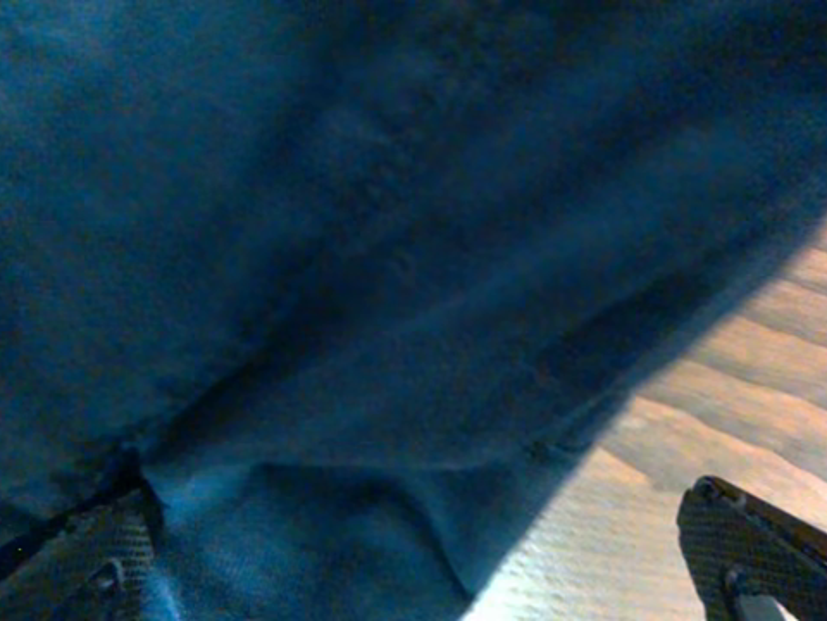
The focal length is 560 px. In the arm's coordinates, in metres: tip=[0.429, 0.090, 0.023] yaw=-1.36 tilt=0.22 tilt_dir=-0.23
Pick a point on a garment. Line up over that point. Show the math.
Garment: pixel (305, 247)
Where the gripper would land: (403, 436)
Gap right in the image ≈ -0.020 m
Gap up in the image ≈ 0.040 m
Image right, in the arm's axes = (cos(yaw), sin(yaw)) = (cos(-1.36), sin(-1.36)) = (0.209, -0.978)
Image up, in the arm's axes = (-sin(yaw), cos(yaw)) = (0.978, 0.209)
Move = gap right × image right + gap up × image up = -0.020 × (0.209, -0.978) + 0.040 × (0.978, 0.209) = (0.035, 0.028) m
Goal = tip + move = (0.429, 0.090) + (0.035, 0.028) = (0.464, 0.118) m
Distance to move = √(0.035² + 0.028²) = 0.045 m
Lined up already (within 0.02 m)? 0.045 ≥ 0.02, so no
